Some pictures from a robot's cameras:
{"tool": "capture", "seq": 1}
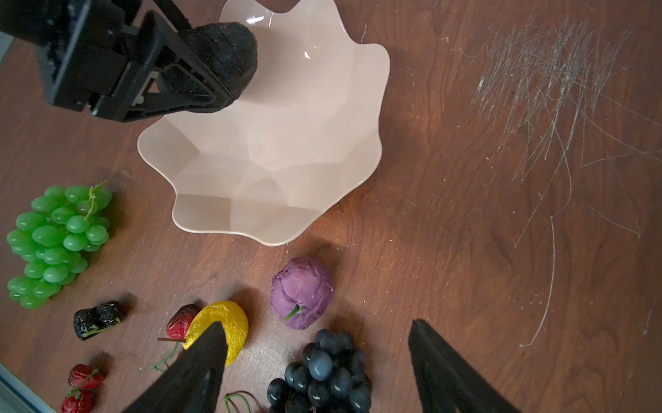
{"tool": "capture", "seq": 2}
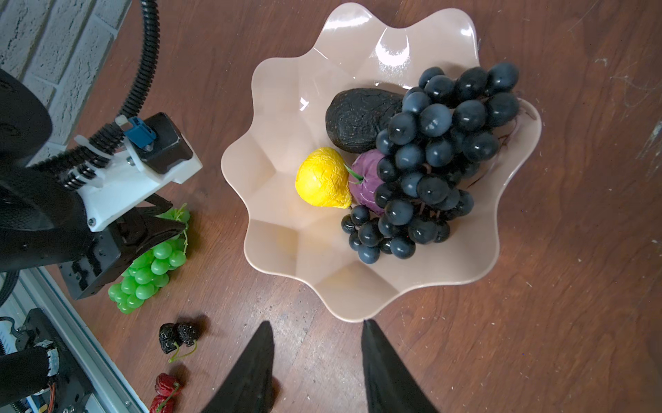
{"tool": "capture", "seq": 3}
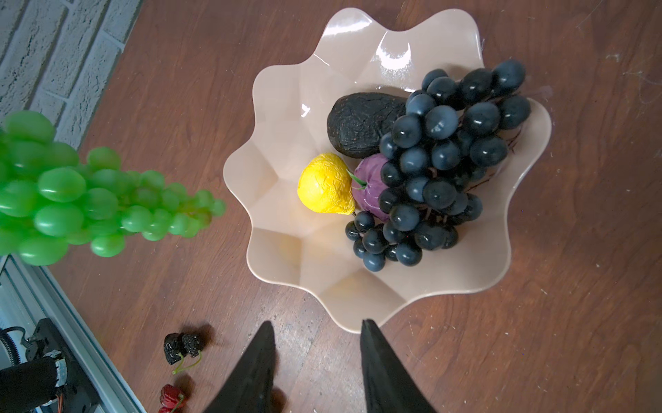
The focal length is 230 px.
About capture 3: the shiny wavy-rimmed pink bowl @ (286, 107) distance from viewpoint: 25.6 centimetres
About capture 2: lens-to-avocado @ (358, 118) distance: 20.2 centimetres
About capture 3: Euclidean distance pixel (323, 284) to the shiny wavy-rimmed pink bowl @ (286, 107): 17.7 centimetres
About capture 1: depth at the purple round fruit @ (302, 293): 19.8 centimetres
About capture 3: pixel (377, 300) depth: 18.0 centimetres
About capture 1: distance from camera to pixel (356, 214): 25.5 centimetres
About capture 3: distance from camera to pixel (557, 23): 21.2 centimetres
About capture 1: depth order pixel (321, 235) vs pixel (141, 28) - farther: pixel (321, 235)
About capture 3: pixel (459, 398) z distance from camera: 19.6 centimetres
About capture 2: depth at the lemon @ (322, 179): 21.3 centimetres
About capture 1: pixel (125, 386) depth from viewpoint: 26.3 centimetres
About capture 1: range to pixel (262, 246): 26.6 centimetres
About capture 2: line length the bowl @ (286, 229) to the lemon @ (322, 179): 6.5 centimetres
